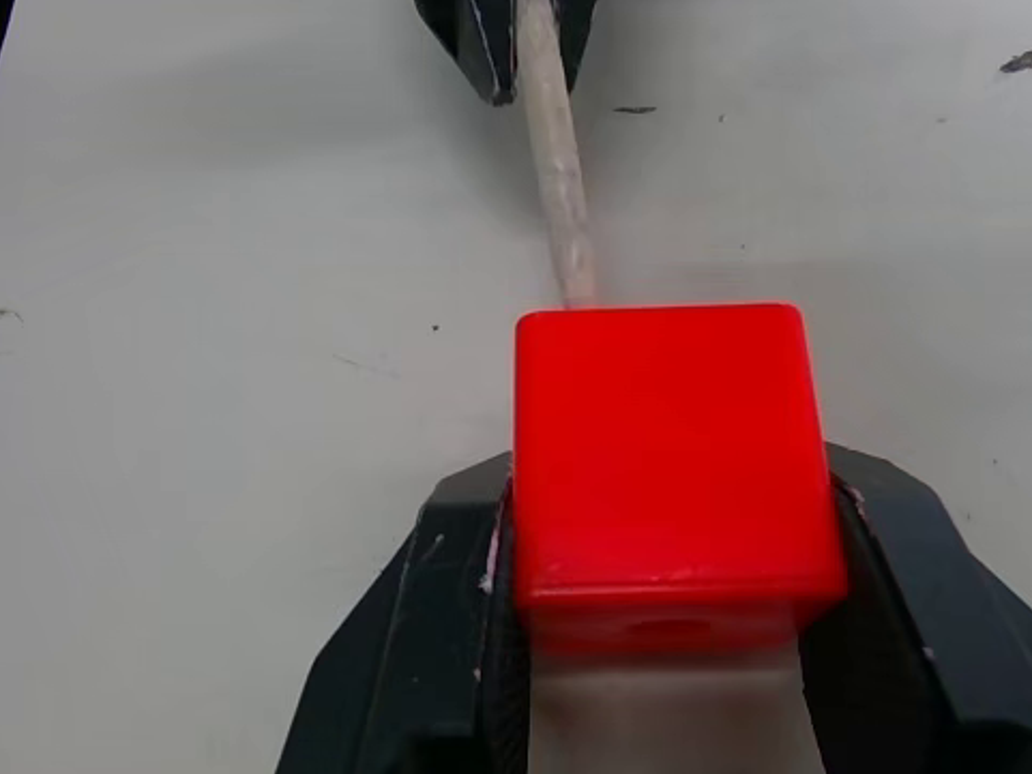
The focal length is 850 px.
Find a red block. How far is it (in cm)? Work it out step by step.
Location: (672, 449)
Opposite edges: (513, 485), (826, 472)
Span in pixels = sqrt((826 - 513)^2 + (485 - 472)^2) = 313 px
True span ≈ 2.8 cm
Distance from the camera = focal length * true span / span in pixels = 850 * 2.8 / 313 = 7.6 cm
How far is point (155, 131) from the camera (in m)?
0.133
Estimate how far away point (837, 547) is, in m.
0.072
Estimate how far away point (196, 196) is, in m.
0.127
